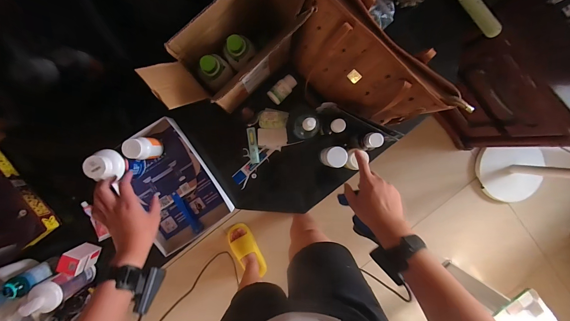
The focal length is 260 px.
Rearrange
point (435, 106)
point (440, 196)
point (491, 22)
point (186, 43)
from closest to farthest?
point (186, 43), point (435, 106), point (491, 22), point (440, 196)

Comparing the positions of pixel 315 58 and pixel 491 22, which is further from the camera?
pixel 491 22

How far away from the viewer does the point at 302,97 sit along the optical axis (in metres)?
0.666

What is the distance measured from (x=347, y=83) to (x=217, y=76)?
0.892 ft

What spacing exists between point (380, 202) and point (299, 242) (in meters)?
0.366

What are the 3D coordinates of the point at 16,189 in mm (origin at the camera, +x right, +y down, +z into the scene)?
(-637, 69, 625)

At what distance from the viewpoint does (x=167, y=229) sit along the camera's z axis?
26.29 inches

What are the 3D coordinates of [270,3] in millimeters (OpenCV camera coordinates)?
(-28, -292, 490)

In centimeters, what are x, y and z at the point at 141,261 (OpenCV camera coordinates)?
(-22.7, 16.1, 41.8)

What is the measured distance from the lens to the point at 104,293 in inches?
13.99

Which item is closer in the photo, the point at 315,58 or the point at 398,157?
the point at 315,58

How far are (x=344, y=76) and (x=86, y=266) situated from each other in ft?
2.415

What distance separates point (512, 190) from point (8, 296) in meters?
1.724

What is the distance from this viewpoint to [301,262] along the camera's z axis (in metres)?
0.602

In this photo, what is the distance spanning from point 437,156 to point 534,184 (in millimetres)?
426

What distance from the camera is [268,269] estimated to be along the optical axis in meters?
1.216

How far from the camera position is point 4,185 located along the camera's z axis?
2.005ft

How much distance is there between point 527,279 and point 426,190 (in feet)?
2.433

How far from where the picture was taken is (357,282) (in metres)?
0.555

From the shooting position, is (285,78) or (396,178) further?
(396,178)

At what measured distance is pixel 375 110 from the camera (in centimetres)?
57.5

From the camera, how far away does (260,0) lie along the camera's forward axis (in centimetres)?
49.3

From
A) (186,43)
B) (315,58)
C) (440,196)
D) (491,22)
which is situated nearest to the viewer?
(186,43)
